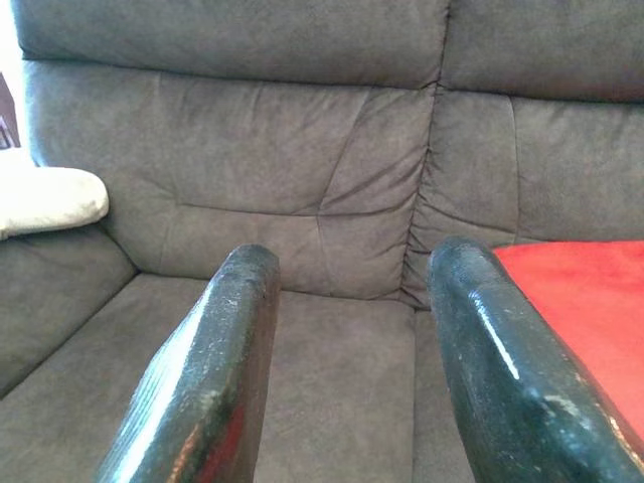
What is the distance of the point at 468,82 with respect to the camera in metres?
0.559

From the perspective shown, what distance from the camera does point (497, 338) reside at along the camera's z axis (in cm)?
6.3

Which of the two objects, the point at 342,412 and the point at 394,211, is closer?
the point at 342,412

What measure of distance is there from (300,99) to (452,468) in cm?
50.2

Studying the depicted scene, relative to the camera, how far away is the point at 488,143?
562 millimetres

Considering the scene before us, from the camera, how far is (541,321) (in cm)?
6.6

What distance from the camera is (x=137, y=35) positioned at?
585mm

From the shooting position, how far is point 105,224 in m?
0.656

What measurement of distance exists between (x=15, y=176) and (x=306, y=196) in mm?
411

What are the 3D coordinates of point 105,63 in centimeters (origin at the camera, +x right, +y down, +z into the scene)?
(-34.2, -26.8, 62.5)

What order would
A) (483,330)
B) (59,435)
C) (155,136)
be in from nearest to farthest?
(483,330)
(59,435)
(155,136)

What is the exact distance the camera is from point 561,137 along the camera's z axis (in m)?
0.538

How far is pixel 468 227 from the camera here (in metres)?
0.592

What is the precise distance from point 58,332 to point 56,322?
0.046 ft

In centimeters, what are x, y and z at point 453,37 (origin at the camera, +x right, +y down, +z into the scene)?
(16.6, -26.5, 53.9)

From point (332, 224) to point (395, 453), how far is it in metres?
0.321

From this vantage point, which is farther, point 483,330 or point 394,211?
point 394,211

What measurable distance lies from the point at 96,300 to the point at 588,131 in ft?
2.407

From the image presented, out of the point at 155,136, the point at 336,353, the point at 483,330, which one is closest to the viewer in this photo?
the point at 483,330

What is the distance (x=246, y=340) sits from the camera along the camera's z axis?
63 mm

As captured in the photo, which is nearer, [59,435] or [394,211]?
[59,435]

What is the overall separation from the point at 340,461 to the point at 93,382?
0.307m

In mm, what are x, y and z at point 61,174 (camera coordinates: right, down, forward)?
(-392, -94, 599)
